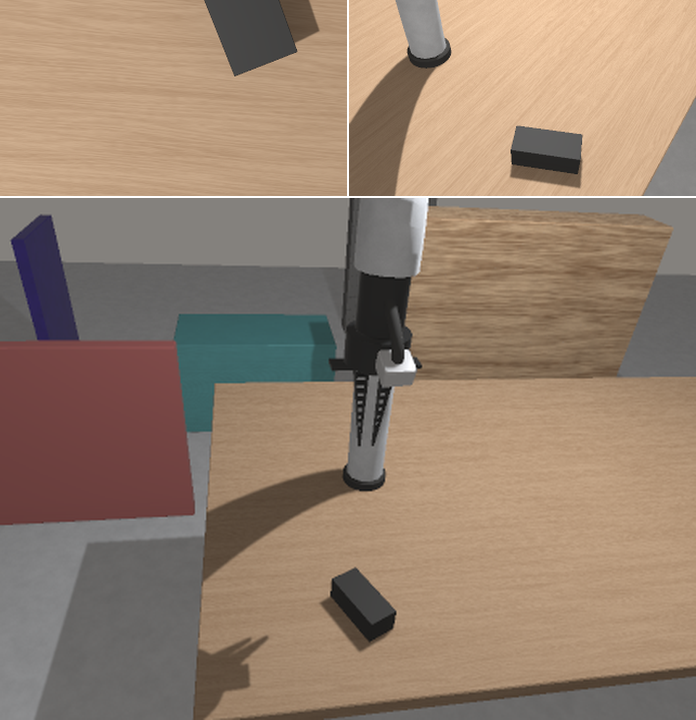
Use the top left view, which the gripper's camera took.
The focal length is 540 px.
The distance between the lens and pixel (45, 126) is 45.8 centimetres.
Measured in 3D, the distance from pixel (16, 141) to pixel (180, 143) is 13.5 centimetres.
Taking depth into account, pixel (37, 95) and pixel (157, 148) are 10.4 centimetres apart.
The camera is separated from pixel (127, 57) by 43.7 centimetres.
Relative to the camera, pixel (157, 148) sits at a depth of 45.1 centimetres.
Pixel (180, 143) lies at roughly 44.8 centimetres from the camera.
